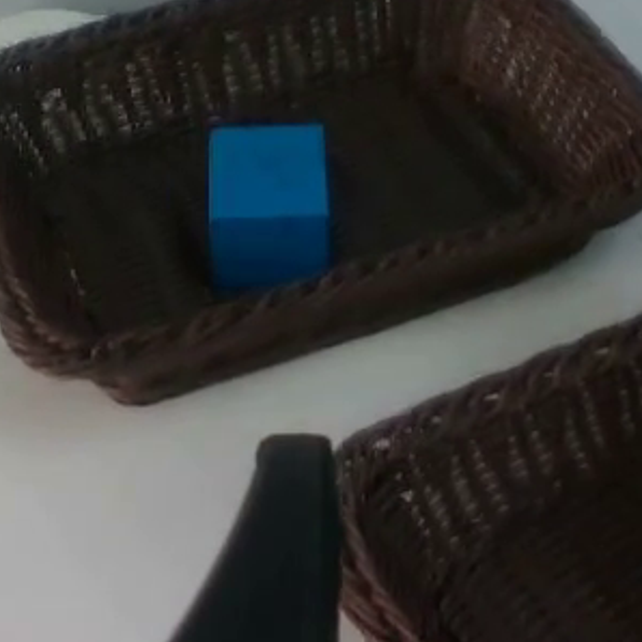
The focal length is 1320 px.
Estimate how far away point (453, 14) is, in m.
0.663
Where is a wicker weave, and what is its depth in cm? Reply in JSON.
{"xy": [494, 134], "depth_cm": 63.6}
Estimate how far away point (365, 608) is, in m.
0.420
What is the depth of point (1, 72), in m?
0.604
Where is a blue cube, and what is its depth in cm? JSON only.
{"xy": [270, 194], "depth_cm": 54.1}
